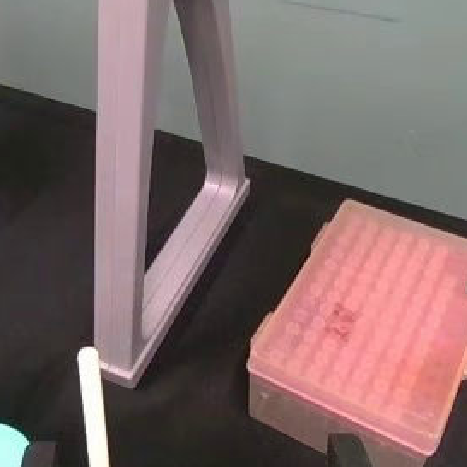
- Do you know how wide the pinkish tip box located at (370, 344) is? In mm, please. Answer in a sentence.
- The real-world width of the pinkish tip box located at (370, 344) is close to 82 millimetres.
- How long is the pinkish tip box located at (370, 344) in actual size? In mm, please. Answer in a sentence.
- The actual length of the pinkish tip box located at (370, 344) is close to 123 millimetres.
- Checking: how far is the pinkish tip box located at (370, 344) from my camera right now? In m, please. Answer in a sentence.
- Seen from the camera, the pinkish tip box located at (370, 344) lies at a depth of 0.296 metres.
